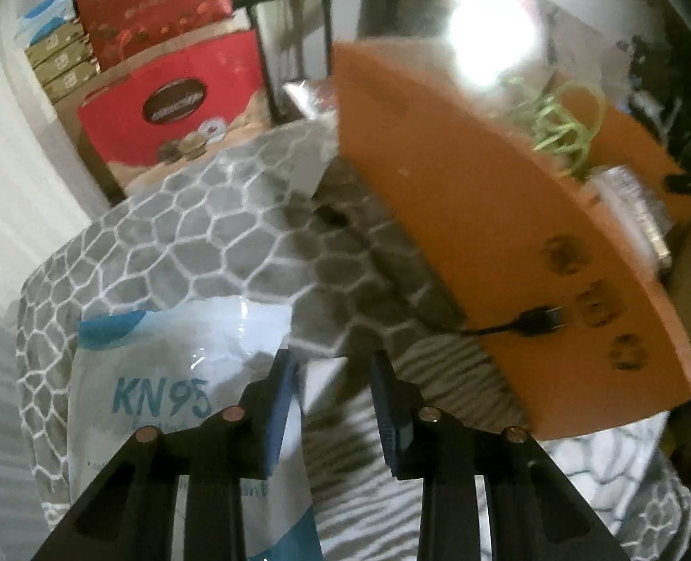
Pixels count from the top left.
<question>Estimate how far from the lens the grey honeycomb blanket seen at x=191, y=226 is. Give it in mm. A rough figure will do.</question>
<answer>Looks like 184 mm.</answer>
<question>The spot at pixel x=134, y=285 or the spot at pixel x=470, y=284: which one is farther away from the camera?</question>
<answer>My answer is the spot at pixel x=134, y=285.</answer>
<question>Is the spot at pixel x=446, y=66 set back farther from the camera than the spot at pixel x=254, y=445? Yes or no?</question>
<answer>yes</answer>
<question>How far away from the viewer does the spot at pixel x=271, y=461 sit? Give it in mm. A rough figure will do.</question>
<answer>Its depth is about 68 mm.</answer>
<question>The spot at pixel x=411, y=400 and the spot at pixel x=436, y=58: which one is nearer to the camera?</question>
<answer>The spot at pixel x=411, y=400.</answer>
